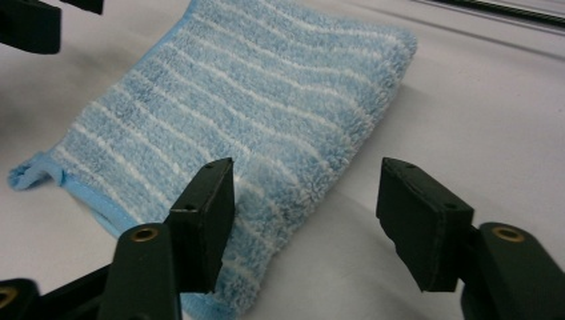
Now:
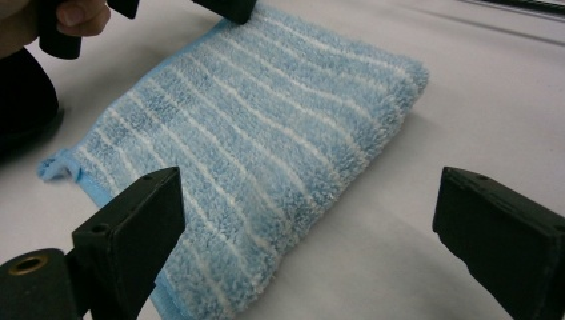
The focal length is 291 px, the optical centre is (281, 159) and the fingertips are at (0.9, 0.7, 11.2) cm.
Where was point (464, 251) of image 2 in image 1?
[394, 232]
